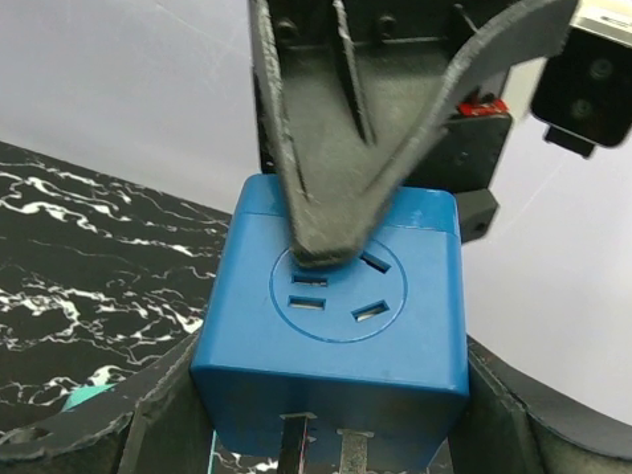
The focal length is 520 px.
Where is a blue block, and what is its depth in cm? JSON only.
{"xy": [355, 344], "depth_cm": 11.0}
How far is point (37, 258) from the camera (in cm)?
53.0
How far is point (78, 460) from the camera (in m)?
0.07
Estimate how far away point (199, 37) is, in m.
0.66
